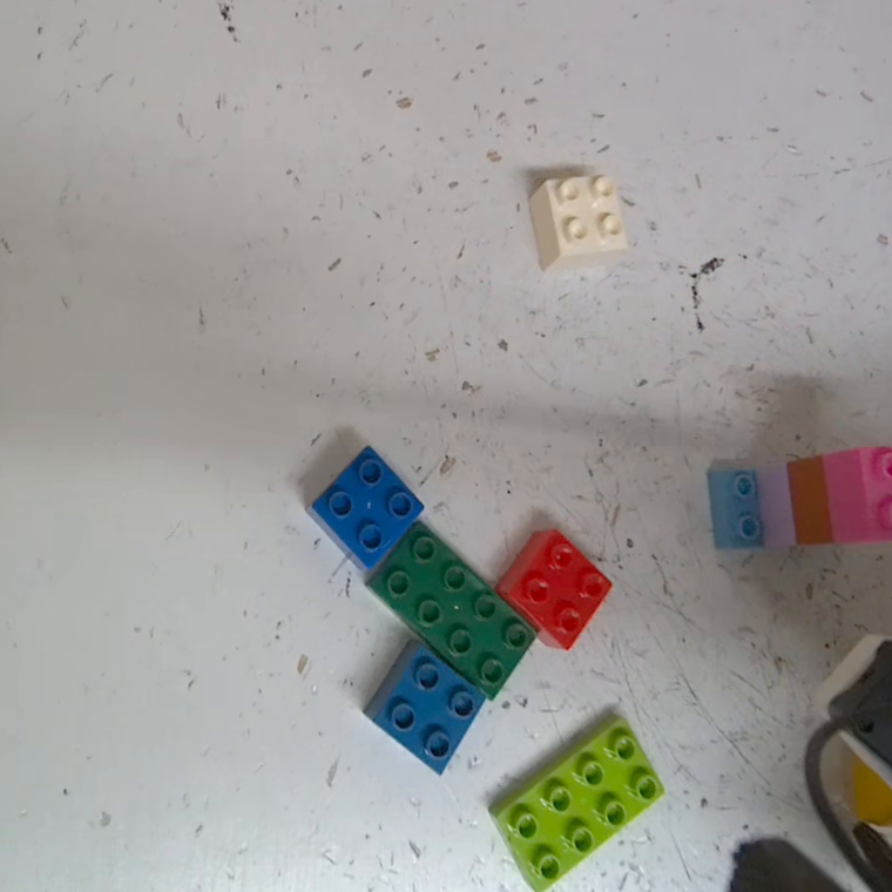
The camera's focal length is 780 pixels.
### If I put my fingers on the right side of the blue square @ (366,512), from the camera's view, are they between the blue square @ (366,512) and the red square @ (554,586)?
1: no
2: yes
2

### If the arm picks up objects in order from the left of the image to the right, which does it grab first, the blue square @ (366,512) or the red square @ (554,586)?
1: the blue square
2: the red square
1

